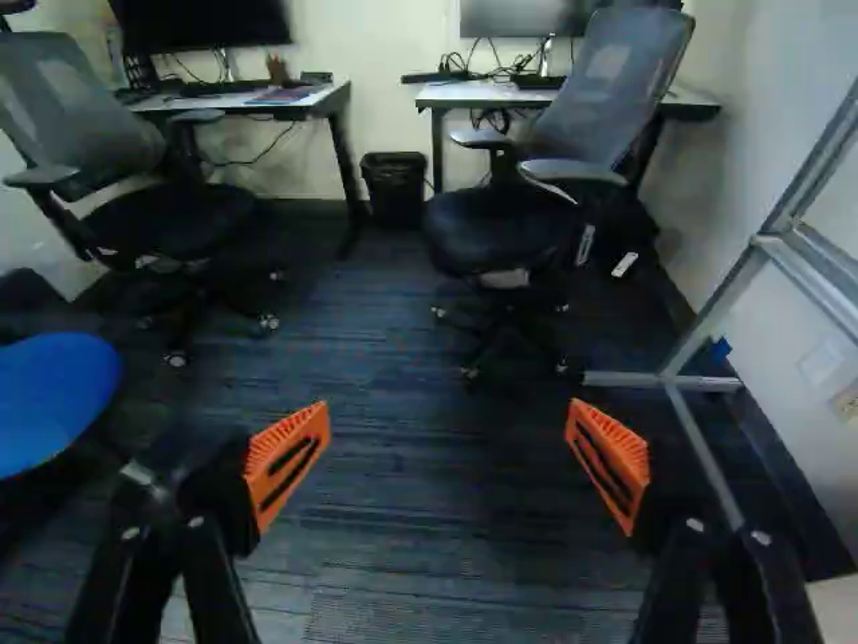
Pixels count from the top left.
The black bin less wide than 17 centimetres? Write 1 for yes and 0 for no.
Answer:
0
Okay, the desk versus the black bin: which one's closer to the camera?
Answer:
The desk
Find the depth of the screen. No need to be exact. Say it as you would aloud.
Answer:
One hundred forty-one centimetres
